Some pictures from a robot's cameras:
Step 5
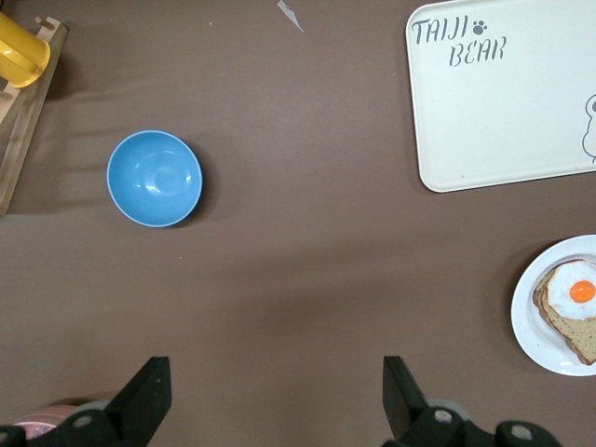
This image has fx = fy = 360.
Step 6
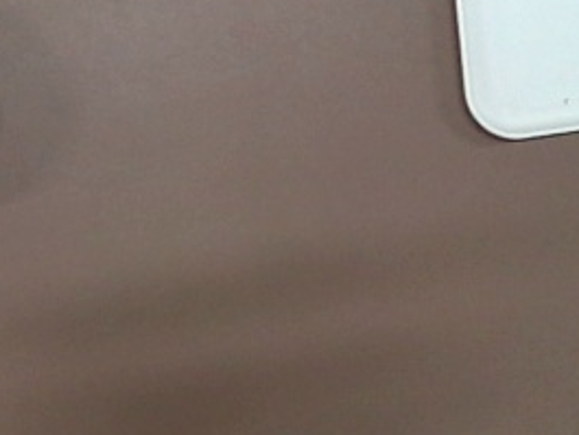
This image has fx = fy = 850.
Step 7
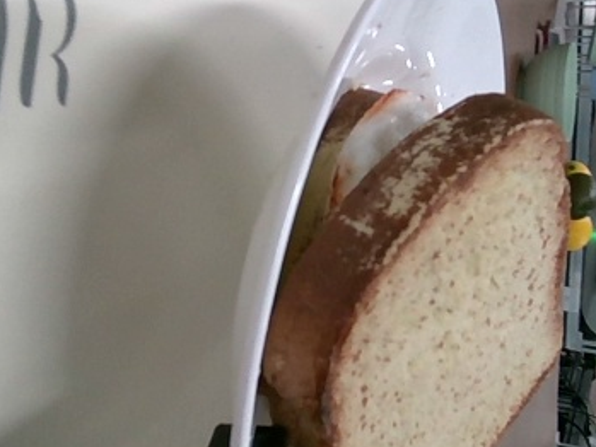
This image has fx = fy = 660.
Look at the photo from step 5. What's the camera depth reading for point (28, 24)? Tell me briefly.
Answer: Point (28, 24) sits 53.2 centimetres from the camera.
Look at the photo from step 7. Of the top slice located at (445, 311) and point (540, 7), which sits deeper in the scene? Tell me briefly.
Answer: As for the top slice located at (445, 311) and point (540, 7), the farther away is point (540, 7).
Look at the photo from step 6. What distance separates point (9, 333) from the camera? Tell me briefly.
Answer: From the lens, point (9, 333) is about 55.4 centimetres away.
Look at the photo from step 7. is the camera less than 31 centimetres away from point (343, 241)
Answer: yes
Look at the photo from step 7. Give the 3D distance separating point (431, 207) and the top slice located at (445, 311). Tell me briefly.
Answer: Going straight from point (431, 207) to the top slice located at (445, 311) covers 3.0 centimetres.
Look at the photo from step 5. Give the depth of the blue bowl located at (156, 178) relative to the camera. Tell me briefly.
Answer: The blue bowl located at (156, 178) is at a depth of 55.1 centimetres.
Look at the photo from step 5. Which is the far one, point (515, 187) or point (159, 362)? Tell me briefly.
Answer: Of point (515, 187) and point (159, 362), the more remote from the camera is point (515, 187).
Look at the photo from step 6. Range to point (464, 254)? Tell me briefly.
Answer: The distance between the lens and point (464, 254) is 57.5 centimetres.
